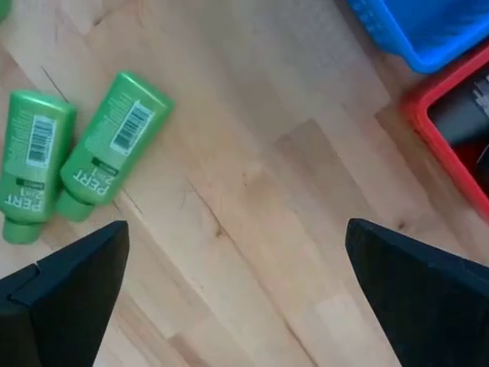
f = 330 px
Is the red tray at (480, 133) right of the gripper or left of it? right
Looking at this wrist-camera photo, should the end effector go up or down to be pointed right at the red tray at (480, 133)? up
How far forward, along the gripper's axis, is the red tray at (480, 133) from the tips of the jaws? Give it in cm. Roughly is fine. 8 cm
